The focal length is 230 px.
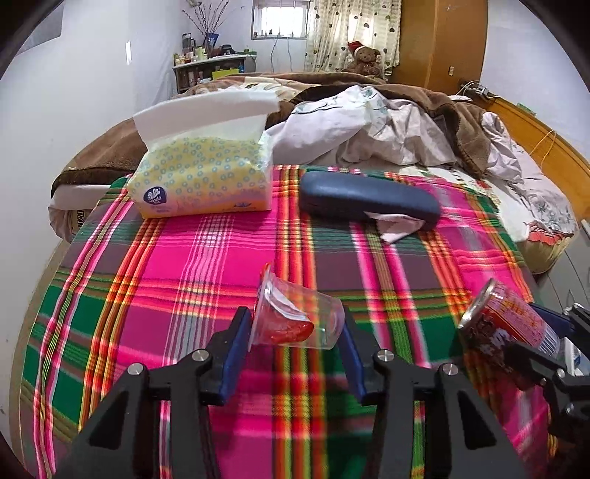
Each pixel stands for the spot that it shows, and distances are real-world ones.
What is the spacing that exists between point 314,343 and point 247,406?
0.06m

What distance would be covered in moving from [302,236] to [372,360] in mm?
130

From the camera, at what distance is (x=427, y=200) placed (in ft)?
0.65

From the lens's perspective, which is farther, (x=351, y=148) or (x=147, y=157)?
(x=351, y=148)

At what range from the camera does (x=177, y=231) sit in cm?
18.8

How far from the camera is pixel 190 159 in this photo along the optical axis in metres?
0.17

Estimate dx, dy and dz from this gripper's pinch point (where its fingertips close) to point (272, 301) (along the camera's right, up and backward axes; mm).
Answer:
(-8, 15, 36)

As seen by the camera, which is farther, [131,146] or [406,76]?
[406,76]

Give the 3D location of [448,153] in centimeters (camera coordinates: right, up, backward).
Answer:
(51.9, 33.6, -56.2)

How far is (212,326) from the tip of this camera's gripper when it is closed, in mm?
52

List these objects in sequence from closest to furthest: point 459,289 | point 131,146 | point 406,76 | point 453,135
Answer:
point 459,289
point 131,146
point 453,135
point 406,76

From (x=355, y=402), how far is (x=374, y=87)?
75.2 cm

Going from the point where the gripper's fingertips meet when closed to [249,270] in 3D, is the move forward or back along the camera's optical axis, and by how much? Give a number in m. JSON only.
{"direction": "forward", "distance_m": 0.036}

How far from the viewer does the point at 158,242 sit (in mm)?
179

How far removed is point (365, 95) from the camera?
17.90 inches

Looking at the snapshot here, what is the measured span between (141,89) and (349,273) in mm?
1931

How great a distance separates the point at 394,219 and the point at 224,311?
0.528 ft

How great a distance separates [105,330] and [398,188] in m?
0.29

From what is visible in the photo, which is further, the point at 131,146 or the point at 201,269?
the point at 131,146

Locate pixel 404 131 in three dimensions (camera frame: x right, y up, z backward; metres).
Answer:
(0.303, 0.330, -0.490)

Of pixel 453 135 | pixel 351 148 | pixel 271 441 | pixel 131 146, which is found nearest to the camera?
pixel 271 441

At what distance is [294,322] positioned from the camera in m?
0.10

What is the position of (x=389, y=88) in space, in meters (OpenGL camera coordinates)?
(0.307, 0.523, -0.525)

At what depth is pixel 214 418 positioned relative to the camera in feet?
0.32

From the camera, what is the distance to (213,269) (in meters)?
0.16

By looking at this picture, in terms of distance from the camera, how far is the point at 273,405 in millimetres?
107

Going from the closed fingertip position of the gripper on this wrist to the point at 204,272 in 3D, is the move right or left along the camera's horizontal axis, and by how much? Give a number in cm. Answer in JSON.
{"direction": "left", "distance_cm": 6.5}
